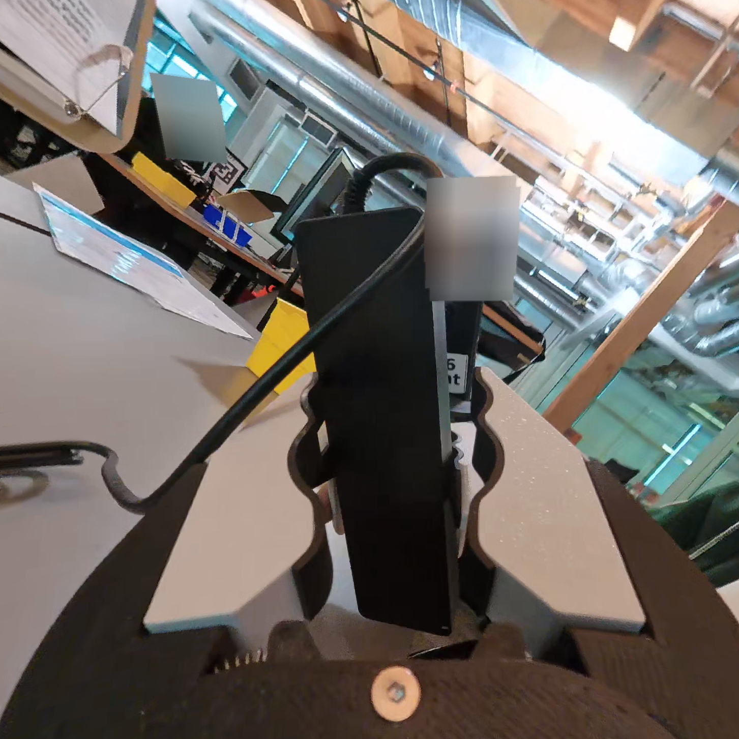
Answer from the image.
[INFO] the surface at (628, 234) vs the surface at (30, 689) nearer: surface at (30, 689)
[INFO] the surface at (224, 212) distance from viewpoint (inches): 113.2
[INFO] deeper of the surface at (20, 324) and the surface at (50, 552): surface at (20, 324)
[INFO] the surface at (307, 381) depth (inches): 5.0
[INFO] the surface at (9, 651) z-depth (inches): 5.3
